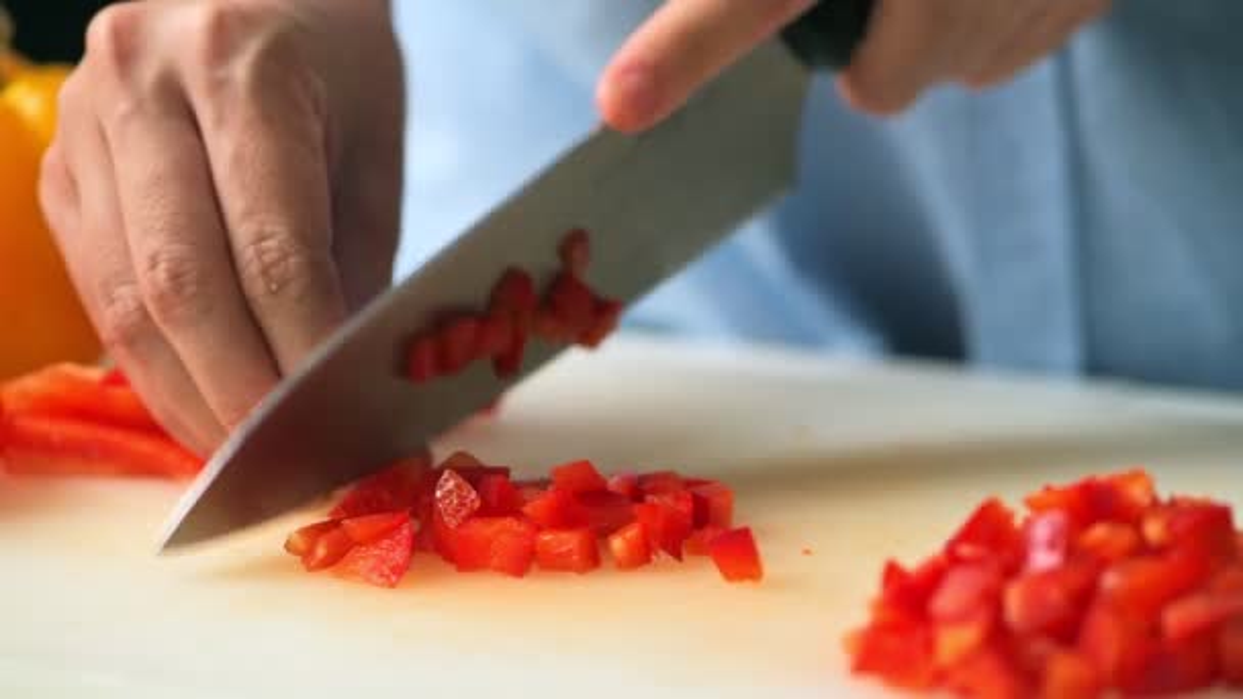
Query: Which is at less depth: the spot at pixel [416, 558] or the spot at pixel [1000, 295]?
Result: The spot at pixel [416, 558].
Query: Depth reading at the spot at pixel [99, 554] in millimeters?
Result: Roughly 555 mm.
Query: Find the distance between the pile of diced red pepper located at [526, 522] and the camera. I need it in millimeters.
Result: Roughly 541 mm.
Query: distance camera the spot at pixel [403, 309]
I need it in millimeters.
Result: Roughly 560 mm.
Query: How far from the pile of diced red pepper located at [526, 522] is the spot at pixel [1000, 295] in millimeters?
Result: Roughly 264 mm.
